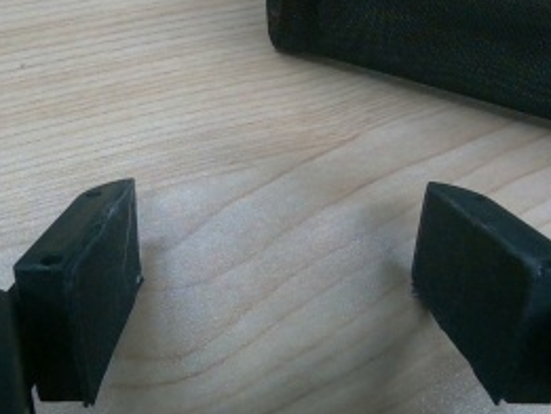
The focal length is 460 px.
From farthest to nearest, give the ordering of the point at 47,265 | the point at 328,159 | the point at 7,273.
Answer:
the point at 328,159
the point at 7,273
the point at 47,265

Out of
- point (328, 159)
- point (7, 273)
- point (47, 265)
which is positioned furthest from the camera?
point (328, 159)

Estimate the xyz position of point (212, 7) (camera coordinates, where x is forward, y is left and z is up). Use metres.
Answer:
(0.146, 0.021, 0.065)

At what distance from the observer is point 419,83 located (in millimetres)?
137

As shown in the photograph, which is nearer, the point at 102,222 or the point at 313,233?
the point at 102,222

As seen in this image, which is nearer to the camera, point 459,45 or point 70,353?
point 70,353

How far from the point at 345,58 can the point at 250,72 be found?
1.09 inches

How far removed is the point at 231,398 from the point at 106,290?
3.8 cm

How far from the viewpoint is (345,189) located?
11.9 cm

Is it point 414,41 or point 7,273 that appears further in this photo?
point 414,41

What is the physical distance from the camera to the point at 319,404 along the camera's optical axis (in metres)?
0.095

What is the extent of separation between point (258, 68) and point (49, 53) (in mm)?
64

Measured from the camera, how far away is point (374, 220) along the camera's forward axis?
0.116m

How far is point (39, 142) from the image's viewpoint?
119 mm

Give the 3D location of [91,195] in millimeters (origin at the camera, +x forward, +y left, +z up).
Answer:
(85, 35, 2)

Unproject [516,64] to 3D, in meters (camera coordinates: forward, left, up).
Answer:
(0.122, -0.062, 0.037)

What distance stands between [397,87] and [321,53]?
2.4 centimetres

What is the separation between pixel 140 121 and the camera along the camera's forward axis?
0.124 m

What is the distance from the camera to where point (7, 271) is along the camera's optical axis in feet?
0.337

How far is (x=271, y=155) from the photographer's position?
0.122m

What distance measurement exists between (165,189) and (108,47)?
0.054 meters

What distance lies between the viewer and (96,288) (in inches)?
2.76

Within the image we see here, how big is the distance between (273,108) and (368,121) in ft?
0.087
